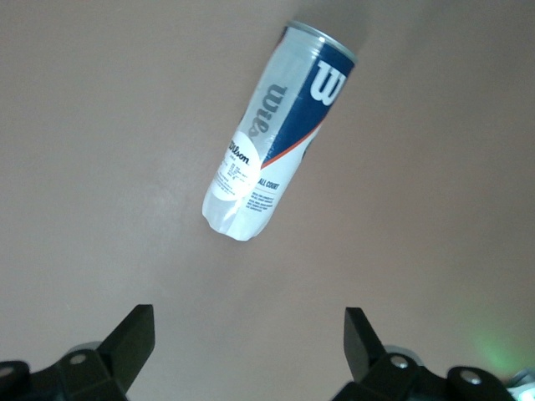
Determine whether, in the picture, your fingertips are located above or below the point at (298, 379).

Above.

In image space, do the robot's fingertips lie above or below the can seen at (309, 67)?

Below.

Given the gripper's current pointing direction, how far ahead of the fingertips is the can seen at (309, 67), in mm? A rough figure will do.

~129 millimeters.

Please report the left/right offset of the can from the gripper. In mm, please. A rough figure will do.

44 millimeters right.

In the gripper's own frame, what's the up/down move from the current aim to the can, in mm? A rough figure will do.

169 millimeters up.

